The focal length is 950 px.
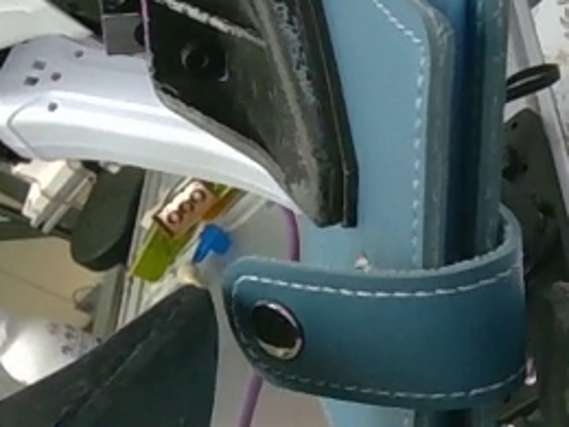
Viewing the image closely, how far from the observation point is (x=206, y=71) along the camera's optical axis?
0.678ft

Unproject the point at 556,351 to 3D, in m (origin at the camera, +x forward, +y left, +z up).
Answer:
(0.126, -0.037, -0.019)

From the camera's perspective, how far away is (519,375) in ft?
0.458

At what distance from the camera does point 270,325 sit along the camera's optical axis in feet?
0.449

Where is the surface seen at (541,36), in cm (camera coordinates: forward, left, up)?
(62.3, -17.4, 12.0)

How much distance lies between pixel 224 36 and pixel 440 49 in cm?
9.1

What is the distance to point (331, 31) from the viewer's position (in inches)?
6.12

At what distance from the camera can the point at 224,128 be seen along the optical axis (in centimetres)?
20.1

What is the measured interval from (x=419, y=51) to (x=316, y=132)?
0.141ft

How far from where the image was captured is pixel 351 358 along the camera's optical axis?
0.437 feet

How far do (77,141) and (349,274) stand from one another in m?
0.420

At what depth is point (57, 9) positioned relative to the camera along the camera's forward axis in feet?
1.333

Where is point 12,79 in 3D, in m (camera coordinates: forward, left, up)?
(0.524, 0.145, 0.072)

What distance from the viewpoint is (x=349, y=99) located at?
151mm

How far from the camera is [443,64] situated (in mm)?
116

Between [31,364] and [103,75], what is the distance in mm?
394
